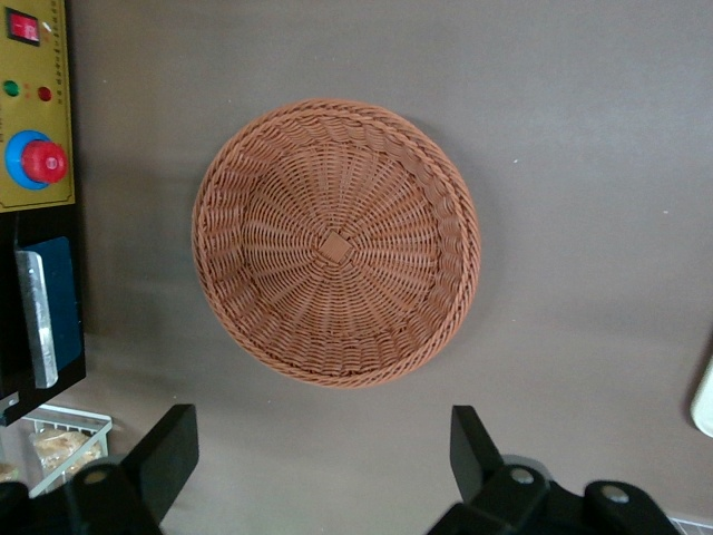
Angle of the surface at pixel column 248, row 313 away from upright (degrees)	30
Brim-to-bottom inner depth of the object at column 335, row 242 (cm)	4.5
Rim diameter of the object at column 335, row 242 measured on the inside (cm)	27.4
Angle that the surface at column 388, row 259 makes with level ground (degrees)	6
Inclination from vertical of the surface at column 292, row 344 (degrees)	33
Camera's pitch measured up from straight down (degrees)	19
